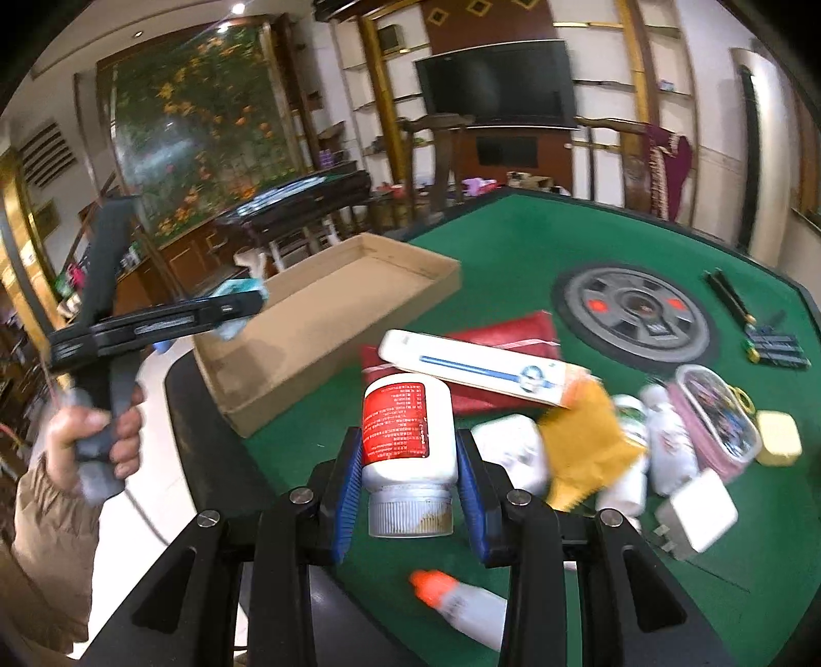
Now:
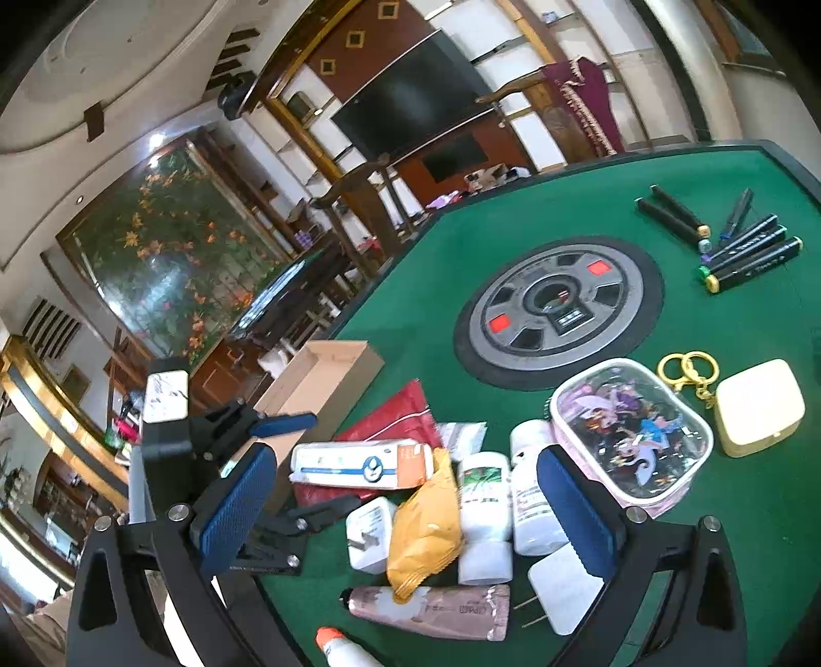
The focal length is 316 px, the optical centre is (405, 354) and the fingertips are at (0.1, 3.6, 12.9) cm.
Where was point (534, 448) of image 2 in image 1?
[666, 404]
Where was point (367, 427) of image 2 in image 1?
[494, 337]
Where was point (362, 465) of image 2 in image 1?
[518, 371]
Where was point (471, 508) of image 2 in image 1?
[627, 437]
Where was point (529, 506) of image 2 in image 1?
[675, 443]
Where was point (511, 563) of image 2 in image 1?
[645, 495]
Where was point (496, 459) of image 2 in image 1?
[638, 405]
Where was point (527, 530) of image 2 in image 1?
[670, 464]
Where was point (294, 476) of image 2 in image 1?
[404, 362]
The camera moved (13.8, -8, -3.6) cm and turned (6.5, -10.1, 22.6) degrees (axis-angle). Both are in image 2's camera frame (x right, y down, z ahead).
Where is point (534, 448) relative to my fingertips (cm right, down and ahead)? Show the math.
Match in image 1: (666, 404)
Lens distortion: too large to triangulate
Depth by eye ~ 16.4 cm
Right of the camera ~ 7.4 cm
Down from the camera ~ 5.3 cm
From the fingertips = (right, down, depth) - fingertips = (7.4, 5.3, 16.4) - (0.1, 3.6, 12.9) = (7.3, 1.7, 3.5) cm
If I closed now, would that point be between the fingertips? no
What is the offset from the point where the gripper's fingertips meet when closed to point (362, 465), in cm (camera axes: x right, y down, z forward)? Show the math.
Match in image 1: (518, 371)
Lens distortion: small
Without the rotation = (518, 371) rotated by (-6.5, 10.1, -22.6) degrees = (590, 349)
Disparity in x = 590 - 362 = 228 px
Pixels from centre = 590 - 405 = 185 px
Depth = (focal length * move right - pixels from centre * move ahead) / disparity = (316 * 13.8 - 185 * (-3.6)) / 228 = (4360.8 - (-666)) / 228 = 5026.8 / 228 = 22.0 cm
Right of the camera ~ -3.2 cm
Down from the camera ~ 8.1 cm
From the fingertips = (right, down, depth) - fingertips = (-3.2, 8.1, 22.0) - (0.1, 3.6, 12.9) = (-3.3, 4.5, 9.1) cm
If I closed now, would that point be between the fingertips? no
